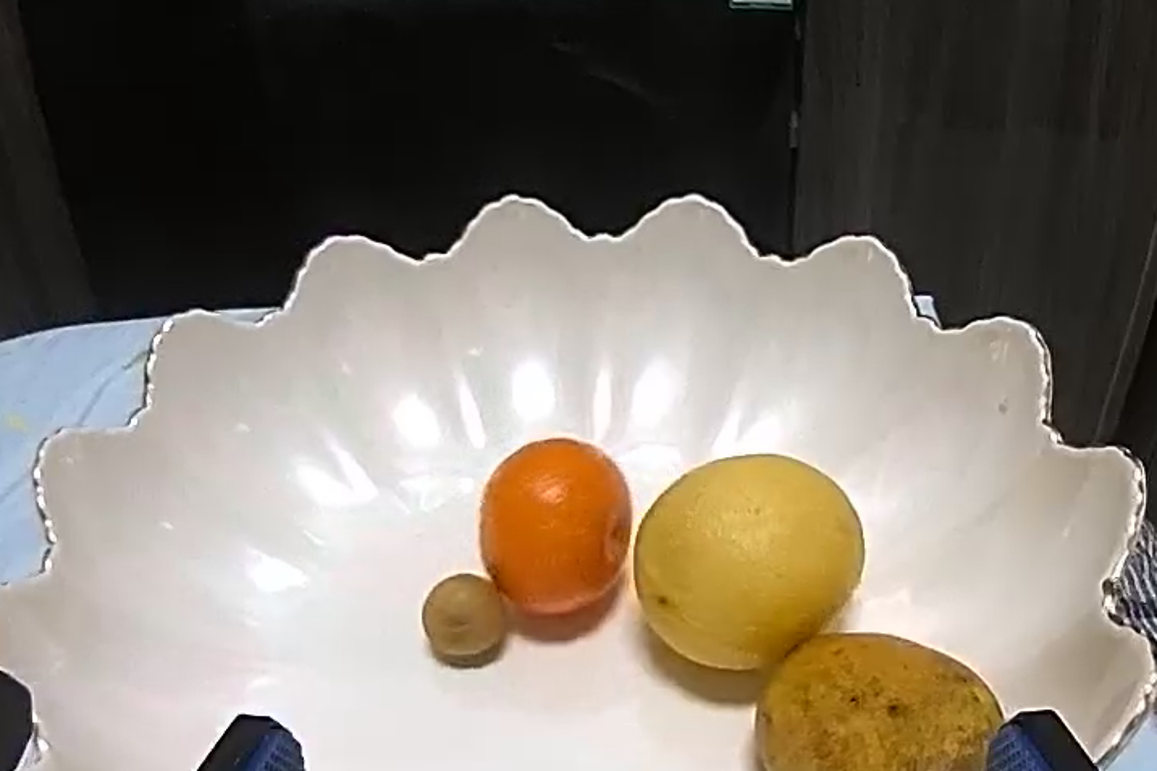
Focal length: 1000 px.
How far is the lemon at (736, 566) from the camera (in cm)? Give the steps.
Physical span: about 5.9 cm
Edges: (649, 629), (842, 490)
Apparent span = sqrt((842 - 649)^2 + (629 - 490)^2) = 238 px
Depth = focal length * physical span / apparent span = 1000 * 5.9 / 238 = 24.8 cm
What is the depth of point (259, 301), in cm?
79.0
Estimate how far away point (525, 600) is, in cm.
26.4
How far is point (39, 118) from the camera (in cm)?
66.6
